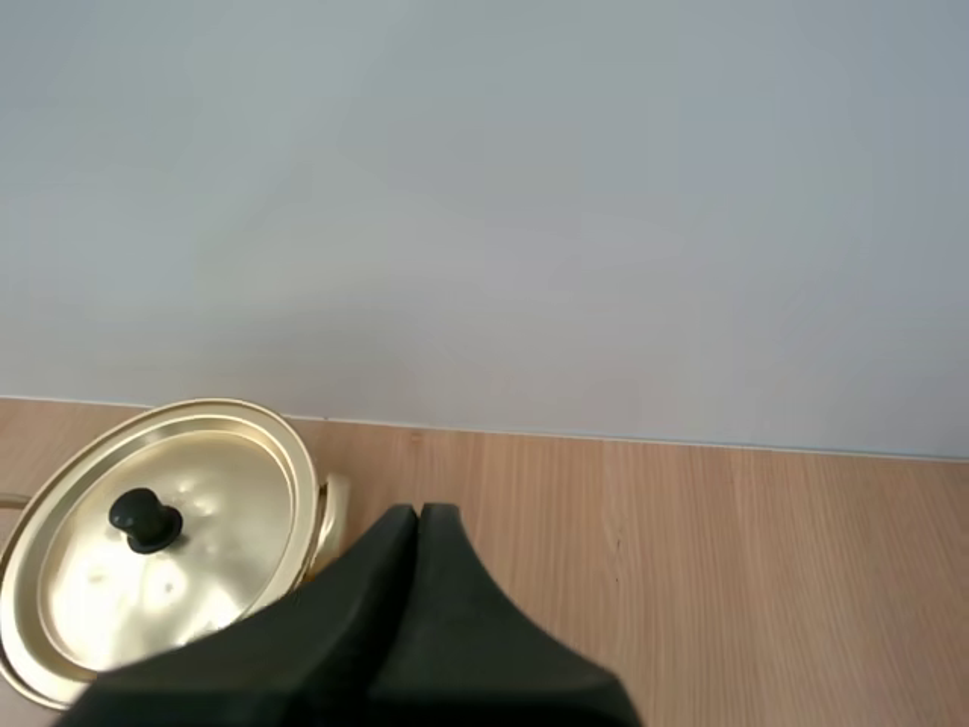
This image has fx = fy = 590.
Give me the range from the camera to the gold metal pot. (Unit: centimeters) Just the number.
31.0
